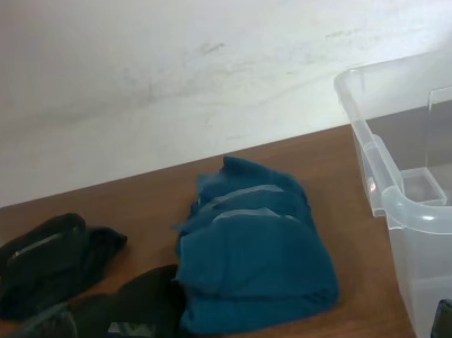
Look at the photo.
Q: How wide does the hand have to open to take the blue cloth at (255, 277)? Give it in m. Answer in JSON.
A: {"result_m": 0.114}
